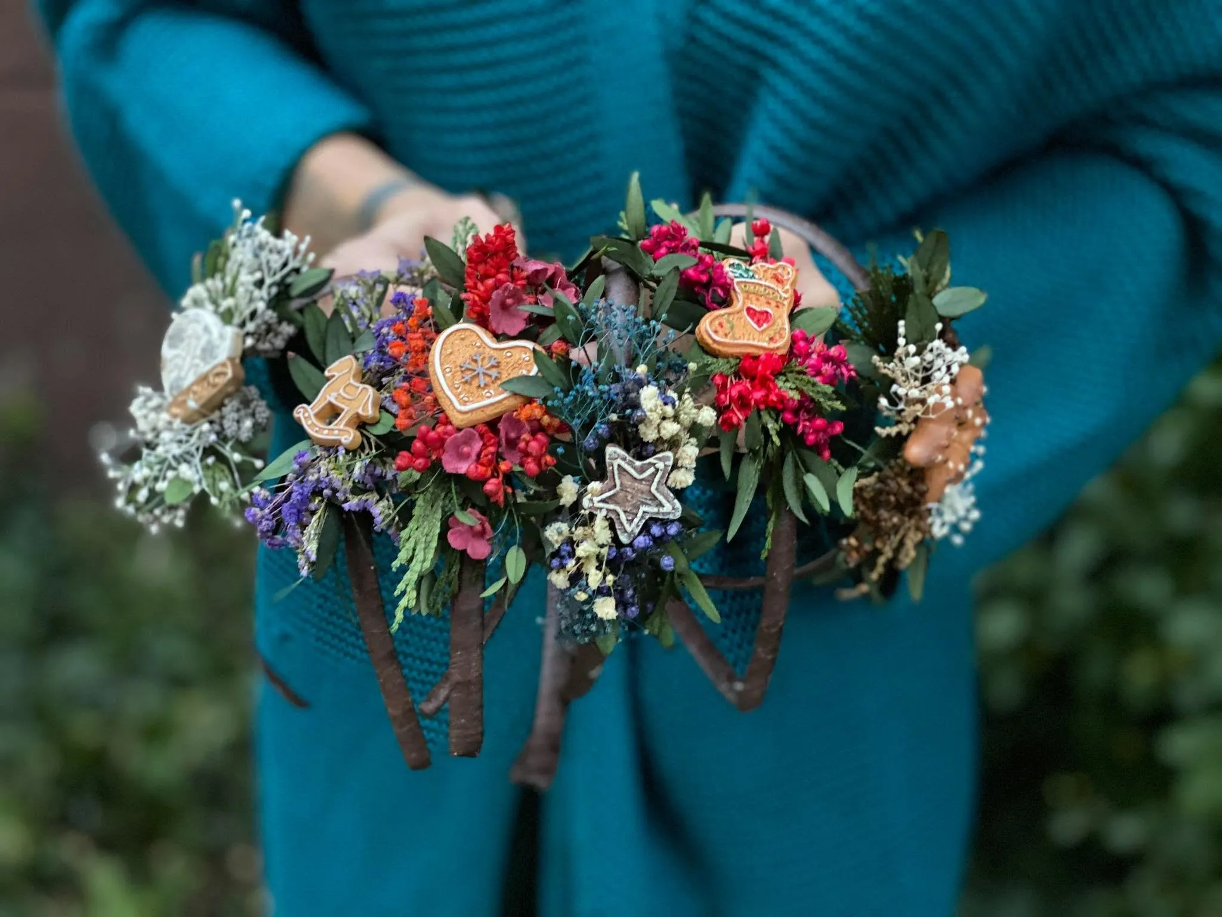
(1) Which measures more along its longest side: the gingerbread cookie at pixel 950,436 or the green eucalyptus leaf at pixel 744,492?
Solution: the gingerbread cookie
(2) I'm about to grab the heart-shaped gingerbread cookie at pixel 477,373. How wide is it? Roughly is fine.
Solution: 5 centimetres
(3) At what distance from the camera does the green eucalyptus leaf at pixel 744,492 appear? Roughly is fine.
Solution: 75 centimetres
